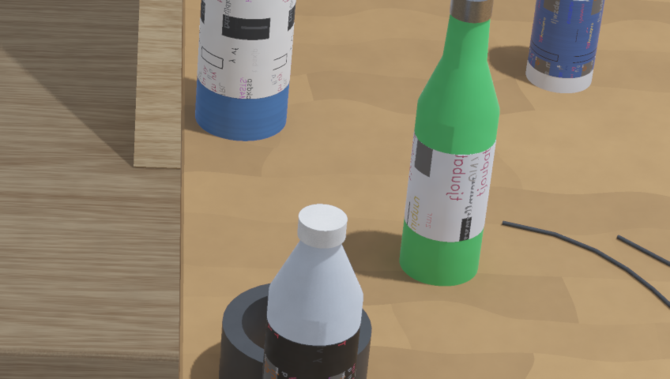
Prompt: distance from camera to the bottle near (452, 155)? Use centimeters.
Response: about 156 centimeters

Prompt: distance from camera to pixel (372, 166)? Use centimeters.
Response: about 176 centimeters

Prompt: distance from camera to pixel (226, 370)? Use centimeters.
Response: about 148 centimeters

